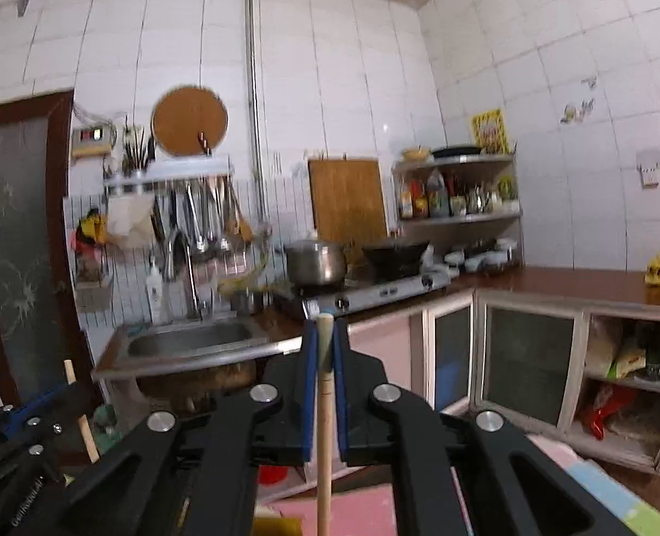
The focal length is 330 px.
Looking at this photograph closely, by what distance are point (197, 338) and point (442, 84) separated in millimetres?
2182

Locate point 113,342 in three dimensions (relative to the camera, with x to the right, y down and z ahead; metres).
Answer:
(-0.810, 0.296, 1.045)

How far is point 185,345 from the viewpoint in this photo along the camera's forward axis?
1.027 metres

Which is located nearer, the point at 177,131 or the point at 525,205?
the point at 177,131

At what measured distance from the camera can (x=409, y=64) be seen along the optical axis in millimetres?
1944

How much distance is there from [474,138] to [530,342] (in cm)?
133.5

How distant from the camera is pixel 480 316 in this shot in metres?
1.408

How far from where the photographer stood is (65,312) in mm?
1158

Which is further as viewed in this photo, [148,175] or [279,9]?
[279,9]

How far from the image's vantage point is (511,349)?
1.297 m

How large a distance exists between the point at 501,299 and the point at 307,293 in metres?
0.824

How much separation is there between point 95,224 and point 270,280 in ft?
2.743

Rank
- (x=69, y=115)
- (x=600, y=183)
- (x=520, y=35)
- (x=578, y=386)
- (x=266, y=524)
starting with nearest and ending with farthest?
(x=266, y=524) → (x=578, y=386) → (x=69, y=115) → (x=600, y=183) → (x=520, y=35)

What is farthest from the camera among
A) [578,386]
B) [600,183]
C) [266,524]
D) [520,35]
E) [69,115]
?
[520,35]

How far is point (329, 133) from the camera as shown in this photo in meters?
1.695

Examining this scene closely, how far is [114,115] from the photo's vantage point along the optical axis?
117.4 centimetres

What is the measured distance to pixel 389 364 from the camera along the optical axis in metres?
1.306

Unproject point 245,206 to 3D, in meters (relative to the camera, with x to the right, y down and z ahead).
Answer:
(-0.396, -0.283, 1.507)

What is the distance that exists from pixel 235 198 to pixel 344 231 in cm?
59.0

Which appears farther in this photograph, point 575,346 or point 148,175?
point 148,175

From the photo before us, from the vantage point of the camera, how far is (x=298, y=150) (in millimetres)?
1621

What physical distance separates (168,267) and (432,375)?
1197mm

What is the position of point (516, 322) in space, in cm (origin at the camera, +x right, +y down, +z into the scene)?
(79.3, 24.6, 125.4)
